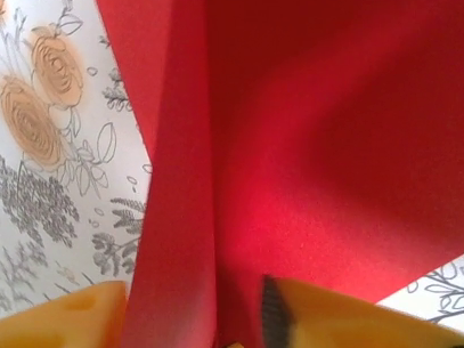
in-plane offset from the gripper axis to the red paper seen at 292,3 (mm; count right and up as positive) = 19, 57
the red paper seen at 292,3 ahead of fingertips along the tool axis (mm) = 22
